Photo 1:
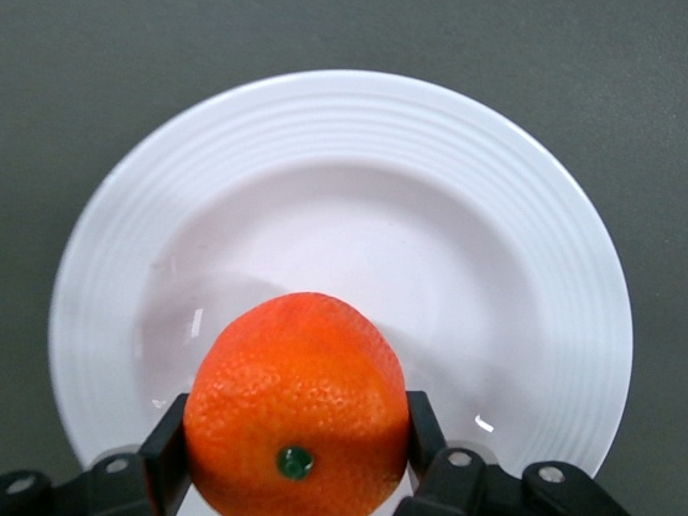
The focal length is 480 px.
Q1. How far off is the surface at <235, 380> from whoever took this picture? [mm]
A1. 122mm

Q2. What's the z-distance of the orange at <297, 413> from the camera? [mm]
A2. 119mm

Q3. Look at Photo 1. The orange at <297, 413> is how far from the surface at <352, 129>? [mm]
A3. 97mm

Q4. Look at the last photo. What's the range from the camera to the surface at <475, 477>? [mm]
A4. 107mm

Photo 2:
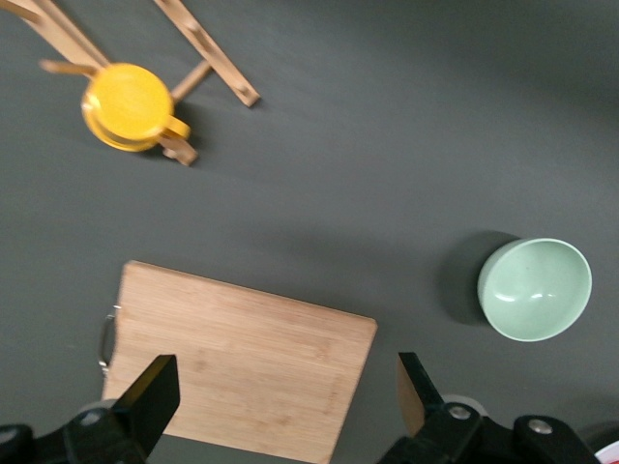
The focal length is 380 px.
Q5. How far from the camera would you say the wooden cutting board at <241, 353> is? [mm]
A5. 503mm

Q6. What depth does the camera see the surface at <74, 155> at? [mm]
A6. 448mm

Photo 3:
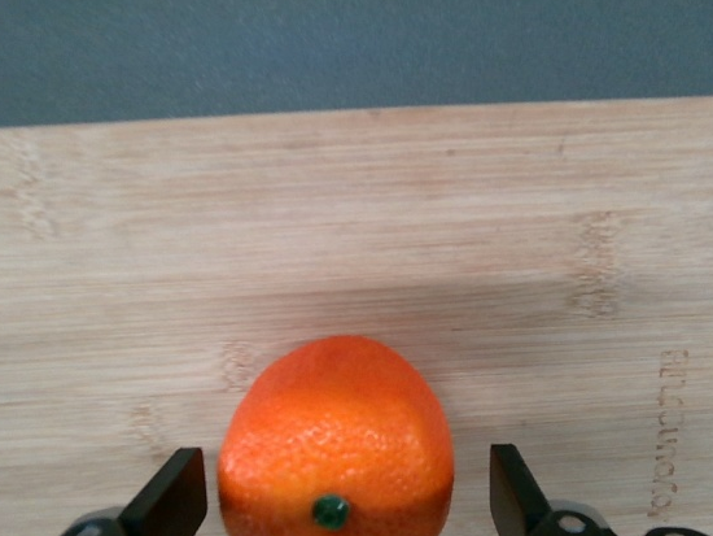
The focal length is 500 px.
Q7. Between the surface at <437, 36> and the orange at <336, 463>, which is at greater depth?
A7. the surface at <437, 36>

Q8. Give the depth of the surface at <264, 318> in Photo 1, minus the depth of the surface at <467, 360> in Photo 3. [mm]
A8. -32mm

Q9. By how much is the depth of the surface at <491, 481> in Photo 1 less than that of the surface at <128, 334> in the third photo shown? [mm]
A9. 65mm

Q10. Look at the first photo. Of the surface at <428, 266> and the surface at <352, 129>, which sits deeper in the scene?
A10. the surface at <428, 266>

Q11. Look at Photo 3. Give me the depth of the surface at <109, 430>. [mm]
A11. 180mm

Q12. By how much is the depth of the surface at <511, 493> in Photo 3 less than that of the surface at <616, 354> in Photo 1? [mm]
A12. 55mm

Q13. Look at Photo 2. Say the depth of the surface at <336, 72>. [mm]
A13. 438mm

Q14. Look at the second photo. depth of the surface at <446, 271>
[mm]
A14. 501mm

